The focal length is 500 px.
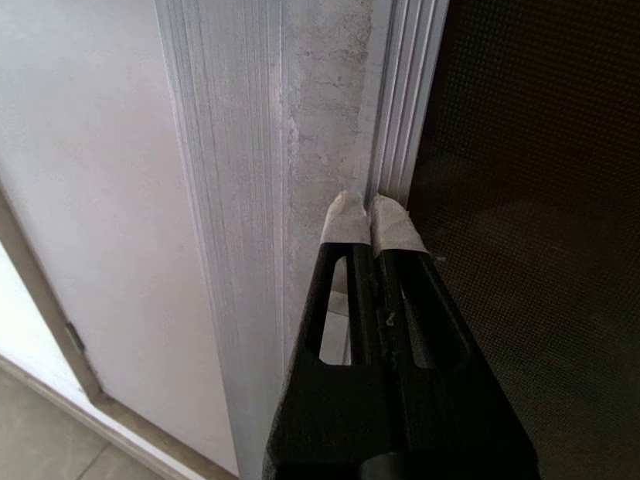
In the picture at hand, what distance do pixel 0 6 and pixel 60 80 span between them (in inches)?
3.29

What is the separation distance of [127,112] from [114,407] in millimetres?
970

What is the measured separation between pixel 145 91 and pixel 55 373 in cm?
103.4

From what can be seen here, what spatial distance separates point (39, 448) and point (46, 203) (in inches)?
36.84

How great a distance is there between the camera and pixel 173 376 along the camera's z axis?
0.921m

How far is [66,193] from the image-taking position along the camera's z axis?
67.6 centimetres

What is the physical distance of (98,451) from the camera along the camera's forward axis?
1346 mm

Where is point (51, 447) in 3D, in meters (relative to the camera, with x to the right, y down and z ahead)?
(-0.717, 0.554, 1.350)

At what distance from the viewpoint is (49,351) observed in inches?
44.75

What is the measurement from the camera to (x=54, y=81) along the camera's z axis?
20.66 inches

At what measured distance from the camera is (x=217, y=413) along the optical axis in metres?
0.935

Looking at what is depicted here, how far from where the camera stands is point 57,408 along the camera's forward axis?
1426 mm

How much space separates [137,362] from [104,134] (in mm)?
574

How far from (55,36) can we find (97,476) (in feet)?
3.928

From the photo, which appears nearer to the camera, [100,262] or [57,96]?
[57,96]

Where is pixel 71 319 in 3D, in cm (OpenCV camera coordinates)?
(-50.0, 15.9, 101.6)

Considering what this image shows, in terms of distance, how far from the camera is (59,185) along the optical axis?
67.3 cm

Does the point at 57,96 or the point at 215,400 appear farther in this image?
the point at 215,400

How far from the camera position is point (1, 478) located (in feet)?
4.247

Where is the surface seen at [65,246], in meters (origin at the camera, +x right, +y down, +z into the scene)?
(-0.402, 0.009, 0.795)
